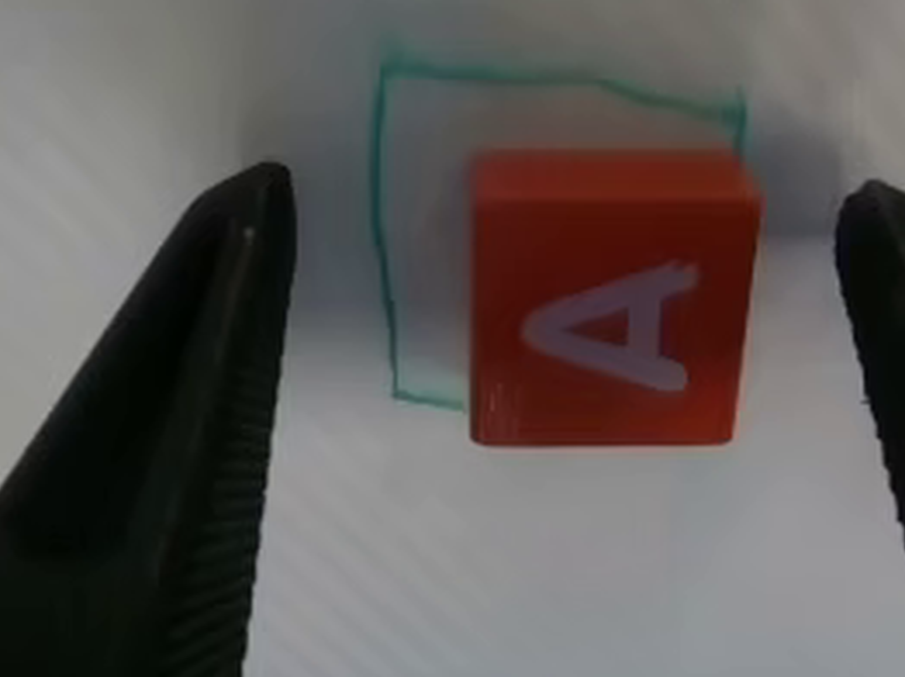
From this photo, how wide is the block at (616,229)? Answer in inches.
1.1 inches.
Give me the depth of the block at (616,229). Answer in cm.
11.2 centimetres.
